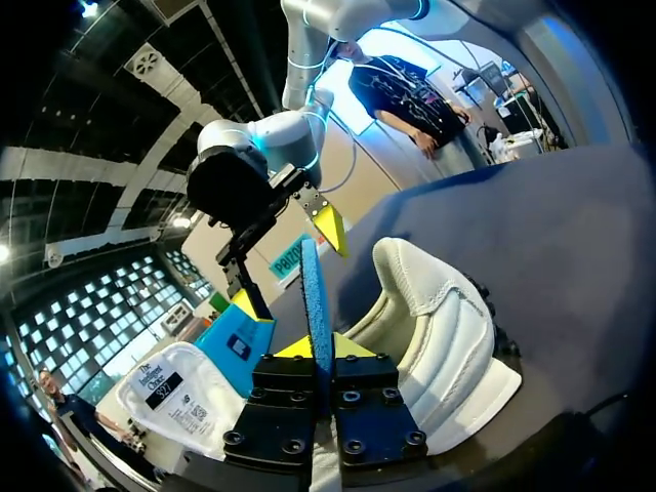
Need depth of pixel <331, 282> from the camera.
56.5 centimeters
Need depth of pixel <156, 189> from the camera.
496.1 centimeters
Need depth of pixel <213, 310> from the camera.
550.8 centimeters
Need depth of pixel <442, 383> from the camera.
7.2 centimeters
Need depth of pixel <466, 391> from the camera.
7.4 centimeters
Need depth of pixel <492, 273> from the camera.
17.0 centimeters
